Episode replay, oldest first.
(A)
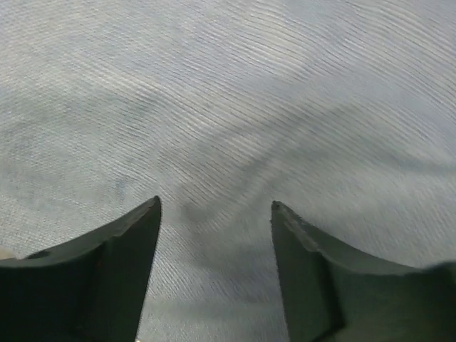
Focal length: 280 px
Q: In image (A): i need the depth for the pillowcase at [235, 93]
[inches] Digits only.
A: 6.1
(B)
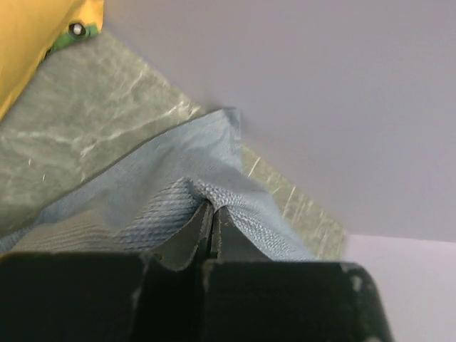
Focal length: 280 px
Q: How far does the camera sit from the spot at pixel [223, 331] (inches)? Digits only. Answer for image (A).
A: 7.7
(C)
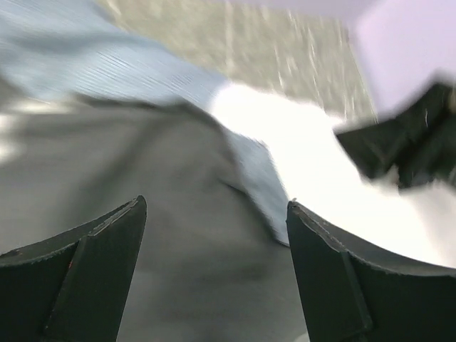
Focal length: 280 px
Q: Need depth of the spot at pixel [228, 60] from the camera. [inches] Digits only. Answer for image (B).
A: 14.3
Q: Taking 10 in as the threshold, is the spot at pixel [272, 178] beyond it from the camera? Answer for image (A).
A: no
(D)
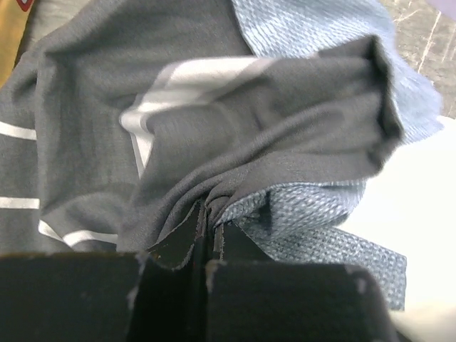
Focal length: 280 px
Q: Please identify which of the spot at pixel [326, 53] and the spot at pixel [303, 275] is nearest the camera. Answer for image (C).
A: spot at pixel [303, 275]
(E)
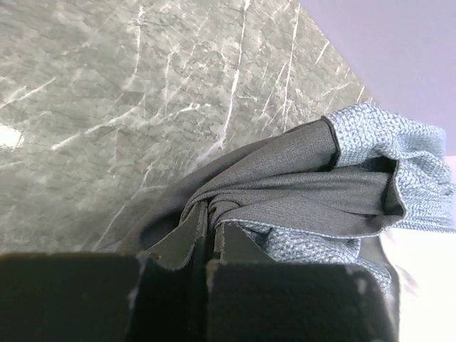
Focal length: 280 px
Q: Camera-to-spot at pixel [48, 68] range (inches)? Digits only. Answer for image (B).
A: 12.0
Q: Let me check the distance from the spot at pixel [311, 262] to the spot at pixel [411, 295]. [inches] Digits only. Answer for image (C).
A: 2.3
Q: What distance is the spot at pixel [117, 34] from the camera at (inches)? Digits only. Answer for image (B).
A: 14.3
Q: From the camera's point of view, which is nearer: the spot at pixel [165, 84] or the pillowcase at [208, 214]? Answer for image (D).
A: pillowcase at [208, 214]
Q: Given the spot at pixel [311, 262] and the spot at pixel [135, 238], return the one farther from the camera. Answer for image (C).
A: spot at pixel [135, 238]
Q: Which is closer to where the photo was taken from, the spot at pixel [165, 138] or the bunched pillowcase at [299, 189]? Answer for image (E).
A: bunched pillowcase at [299, 189]
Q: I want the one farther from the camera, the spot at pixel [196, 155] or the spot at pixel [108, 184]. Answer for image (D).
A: spot at pixel [108, 184]
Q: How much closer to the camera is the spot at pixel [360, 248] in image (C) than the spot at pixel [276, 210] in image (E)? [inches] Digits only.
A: 1.6
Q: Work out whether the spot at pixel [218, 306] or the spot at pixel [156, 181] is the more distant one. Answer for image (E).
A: spot at pixel [156, 181]
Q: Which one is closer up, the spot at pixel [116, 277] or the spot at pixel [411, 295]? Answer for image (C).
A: spot at pixel [411, 295]
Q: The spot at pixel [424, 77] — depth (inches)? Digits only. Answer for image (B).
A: 12.0
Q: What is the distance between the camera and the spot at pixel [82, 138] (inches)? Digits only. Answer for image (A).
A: 7.1
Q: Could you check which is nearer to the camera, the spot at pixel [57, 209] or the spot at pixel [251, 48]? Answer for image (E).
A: spot at pixel [57, 209]
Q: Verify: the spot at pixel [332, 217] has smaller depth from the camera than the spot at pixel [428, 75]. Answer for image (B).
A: no
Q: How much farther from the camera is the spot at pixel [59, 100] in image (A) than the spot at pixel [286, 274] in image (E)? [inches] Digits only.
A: 5.5
